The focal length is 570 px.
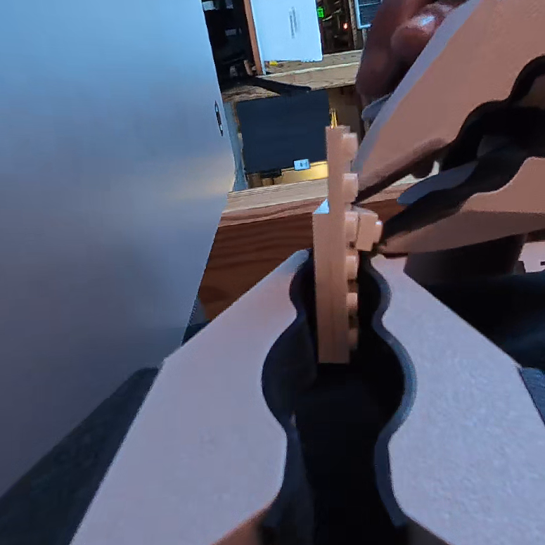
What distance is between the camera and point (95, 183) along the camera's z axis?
196 mm

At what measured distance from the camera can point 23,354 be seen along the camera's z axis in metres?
0.129

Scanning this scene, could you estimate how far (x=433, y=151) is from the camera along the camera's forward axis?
0.133 metres

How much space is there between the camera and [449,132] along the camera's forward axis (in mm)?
134

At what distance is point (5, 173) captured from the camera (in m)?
0.139

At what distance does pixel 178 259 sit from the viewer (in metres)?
0.298

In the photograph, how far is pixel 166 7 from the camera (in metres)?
0.399

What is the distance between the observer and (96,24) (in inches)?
9.26
